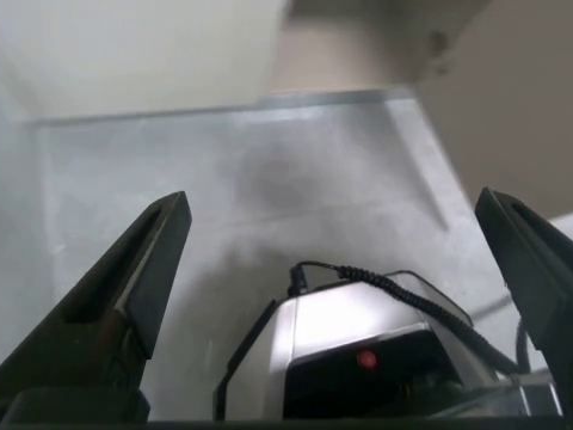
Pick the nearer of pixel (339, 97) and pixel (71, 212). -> Pixel (71, 212)
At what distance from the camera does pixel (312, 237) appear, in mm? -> Around 884 mm
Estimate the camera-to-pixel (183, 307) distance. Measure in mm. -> Around 779 mm
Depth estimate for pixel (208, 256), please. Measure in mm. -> Around 819 mm
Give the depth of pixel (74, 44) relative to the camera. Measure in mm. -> Around 552 mm
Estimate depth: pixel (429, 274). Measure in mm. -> Around 922 mm
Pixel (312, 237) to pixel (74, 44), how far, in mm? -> Around 563 mm
